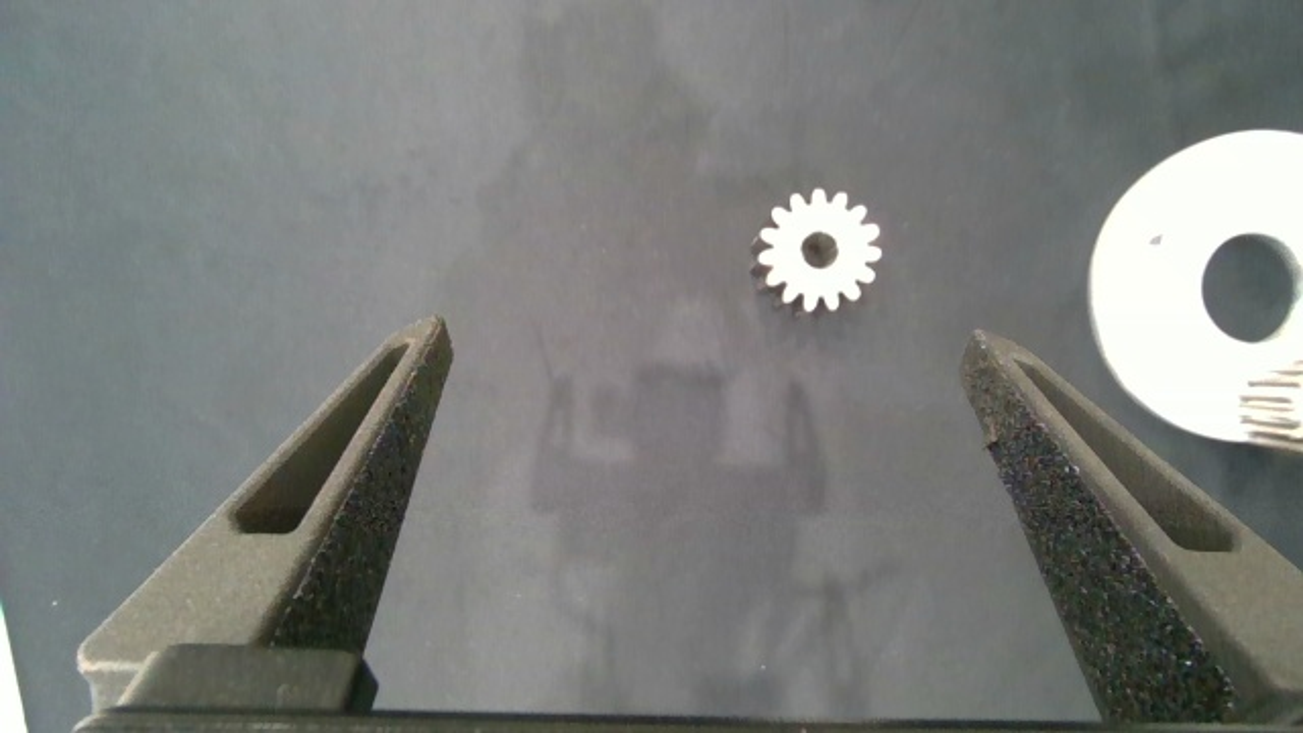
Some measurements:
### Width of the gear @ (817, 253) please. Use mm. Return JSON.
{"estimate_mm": 46}

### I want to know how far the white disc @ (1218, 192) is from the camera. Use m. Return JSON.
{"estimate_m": 0.292}

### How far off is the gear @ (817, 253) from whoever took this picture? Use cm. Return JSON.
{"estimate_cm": 29.4}

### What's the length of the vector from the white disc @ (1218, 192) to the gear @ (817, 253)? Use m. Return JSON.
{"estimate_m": 0.181}

